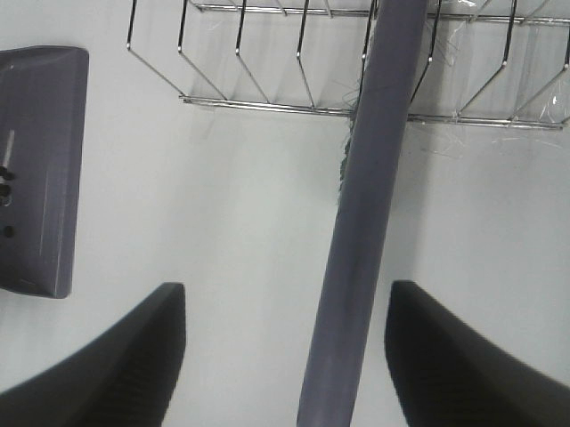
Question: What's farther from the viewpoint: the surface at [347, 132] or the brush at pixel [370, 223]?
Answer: The surface at [347, 132].

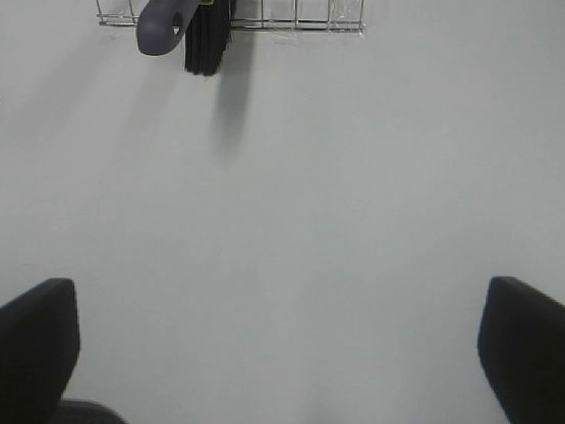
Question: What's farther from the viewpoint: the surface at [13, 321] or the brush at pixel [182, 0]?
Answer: The brush at pixel [182, 0].

